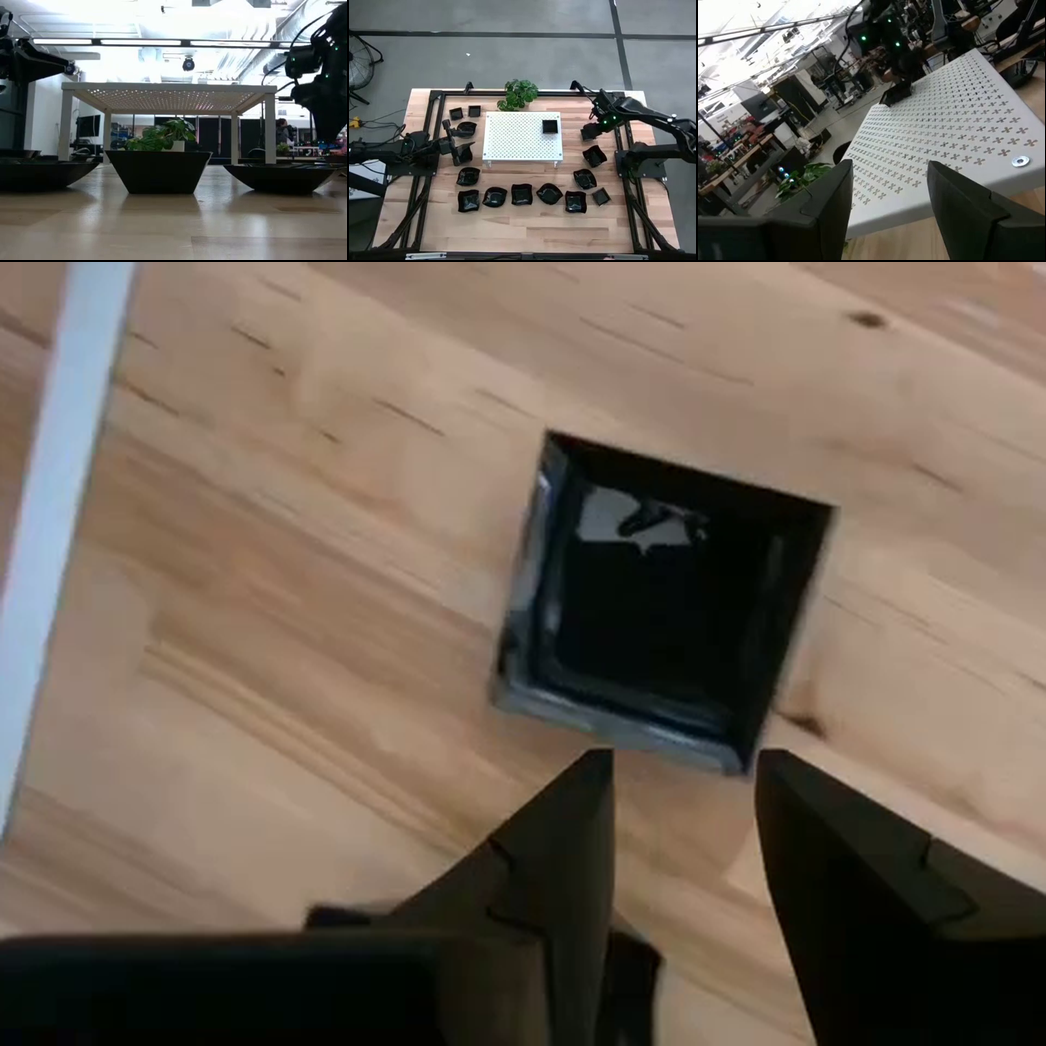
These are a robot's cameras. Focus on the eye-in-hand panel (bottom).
How far must the fingertips go to be at the square mini plate at (666, 606)?
Answer: About 6.4 centimetres straight-line.
